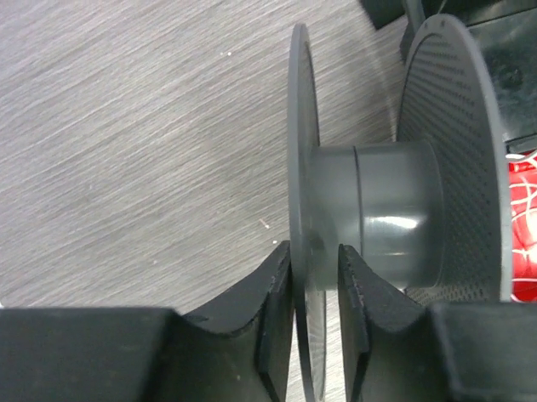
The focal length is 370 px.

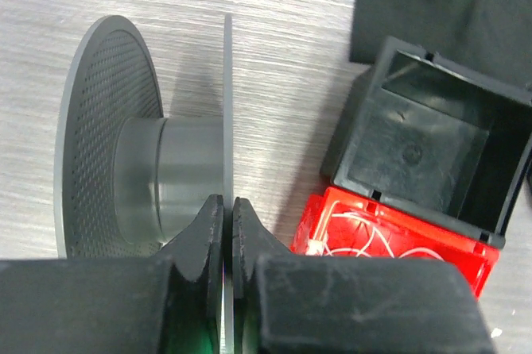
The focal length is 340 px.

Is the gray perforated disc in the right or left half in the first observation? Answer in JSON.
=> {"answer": "right"}
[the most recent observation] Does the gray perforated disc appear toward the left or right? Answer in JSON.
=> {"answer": "left"}
